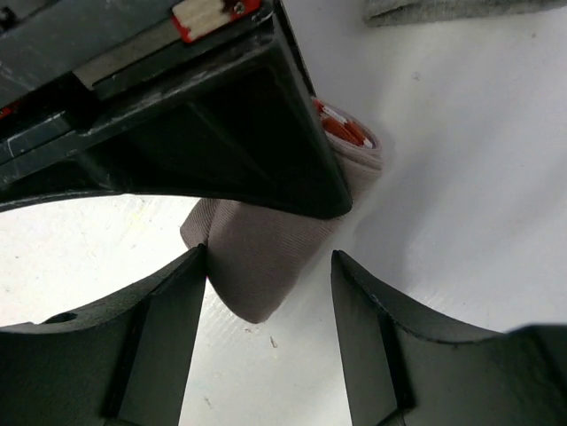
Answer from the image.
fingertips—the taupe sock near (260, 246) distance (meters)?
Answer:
0.014 meters
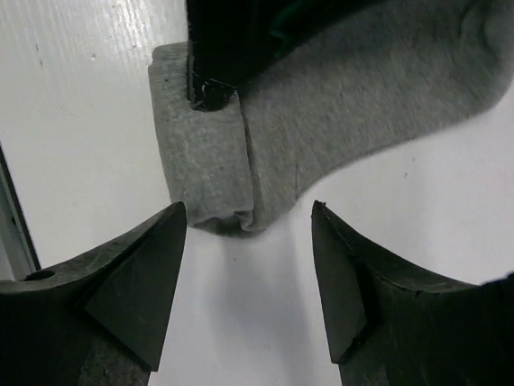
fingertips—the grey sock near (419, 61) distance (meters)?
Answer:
0.127 meters
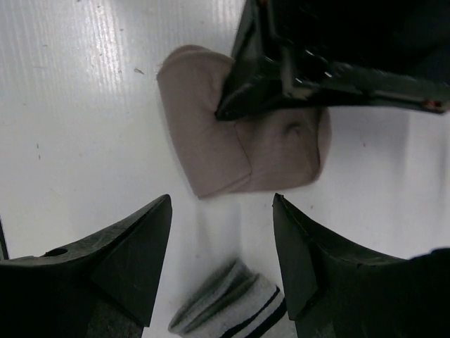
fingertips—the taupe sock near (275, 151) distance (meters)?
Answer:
0.073 meters
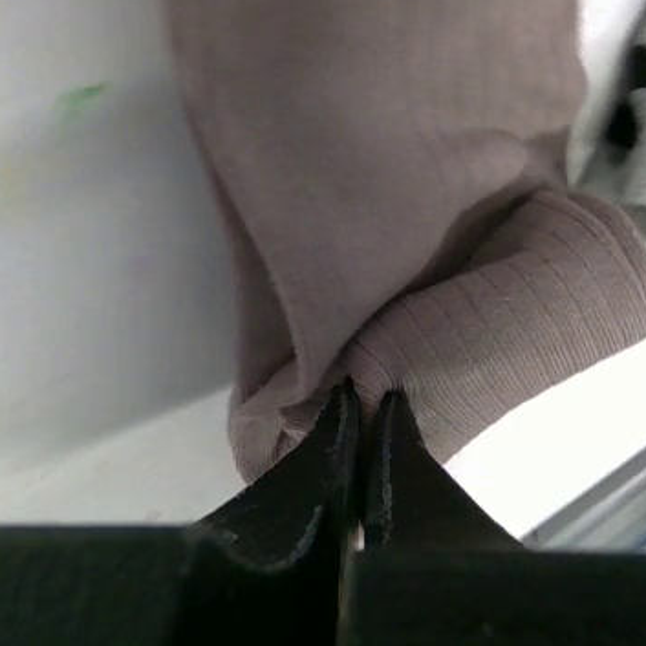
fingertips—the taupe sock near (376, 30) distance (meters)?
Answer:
0.072 meters
